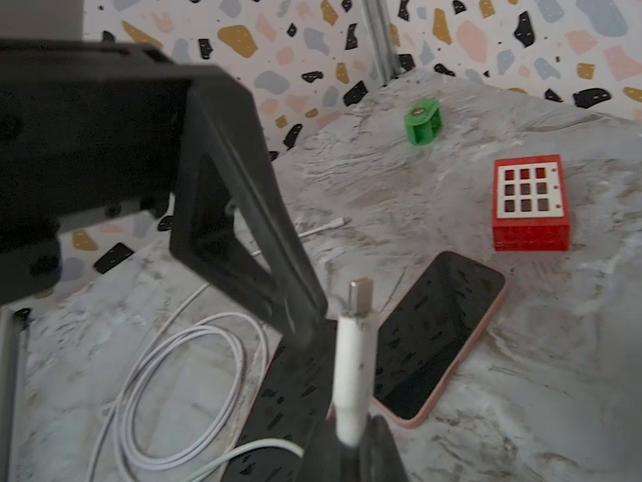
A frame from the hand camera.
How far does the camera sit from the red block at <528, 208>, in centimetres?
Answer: 36.5
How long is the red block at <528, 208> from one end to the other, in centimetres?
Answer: 9.4
